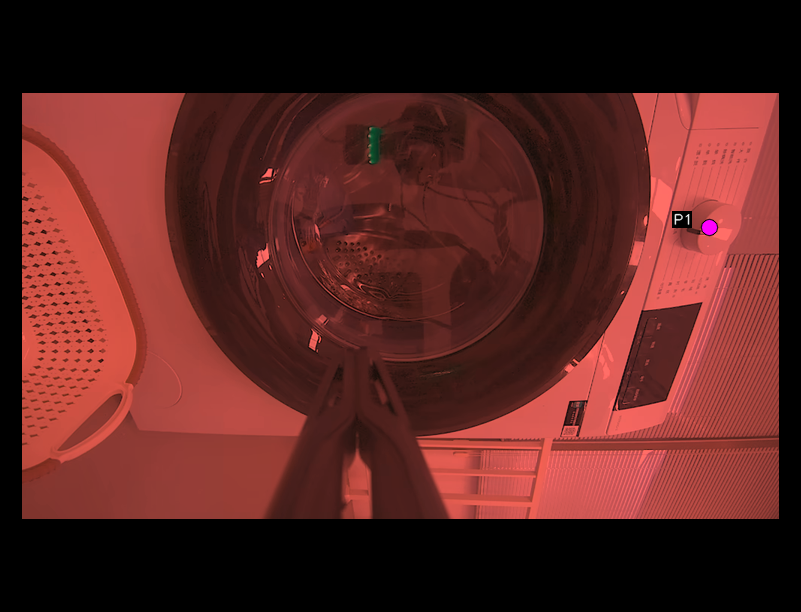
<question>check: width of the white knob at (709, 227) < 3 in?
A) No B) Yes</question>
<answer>B</answer>
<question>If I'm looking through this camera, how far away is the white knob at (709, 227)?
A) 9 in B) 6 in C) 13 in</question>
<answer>C</answer>
